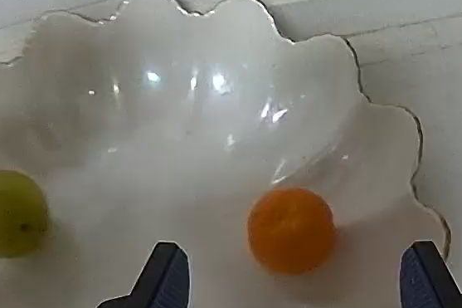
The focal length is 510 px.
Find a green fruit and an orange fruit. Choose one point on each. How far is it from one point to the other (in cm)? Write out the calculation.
Green fruit: at (7, 217), depth ≈ 23.3 cm
Orange fruit: at (289, 225), depth ≈ 24.3 cm
Offset across the image ≈ 14.7 cm
Depth offset = 24.3 - 23.3 = 1.0 cm
Distance = √(offset across the image² + depth offset²) = √(14.7² + 1.0²) = 14.7 cm
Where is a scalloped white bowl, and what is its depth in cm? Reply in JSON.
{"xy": [151, 124], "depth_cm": 31.1}
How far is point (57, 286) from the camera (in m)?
0.250
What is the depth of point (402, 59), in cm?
37.1
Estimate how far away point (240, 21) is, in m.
0.298
